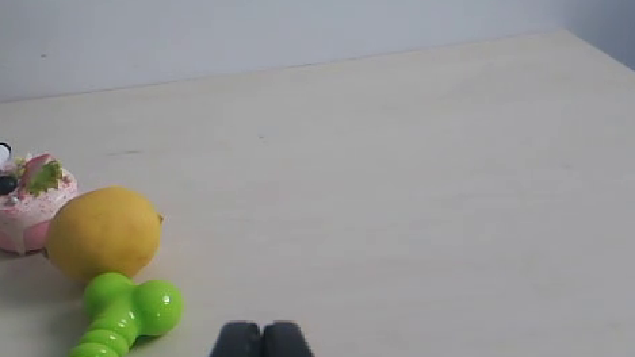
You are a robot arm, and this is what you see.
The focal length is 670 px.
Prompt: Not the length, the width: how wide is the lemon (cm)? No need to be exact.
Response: approx. 7 cm

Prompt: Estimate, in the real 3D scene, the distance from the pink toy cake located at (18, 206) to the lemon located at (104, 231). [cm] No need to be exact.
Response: approx. 8 cm

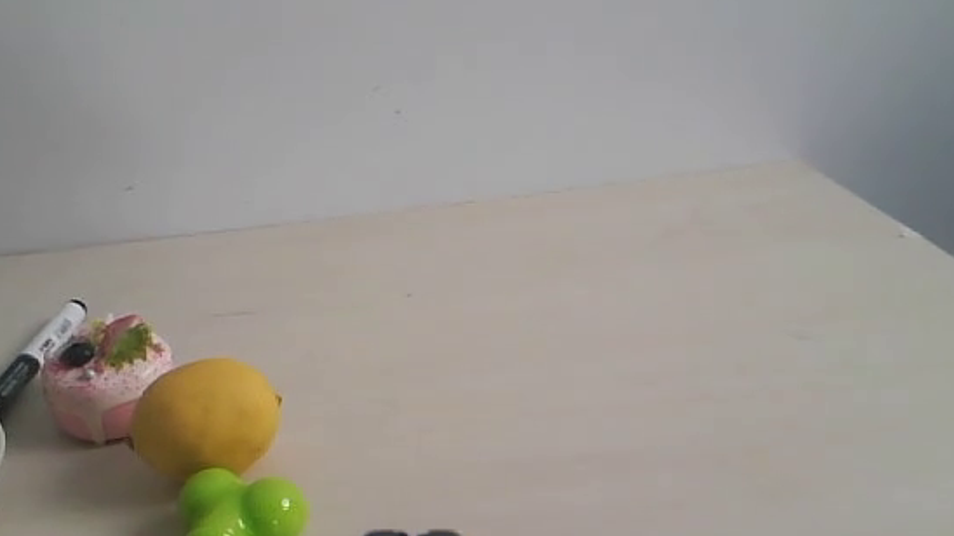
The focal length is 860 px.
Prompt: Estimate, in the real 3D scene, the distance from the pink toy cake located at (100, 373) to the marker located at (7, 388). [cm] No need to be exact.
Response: approx. 8 cm

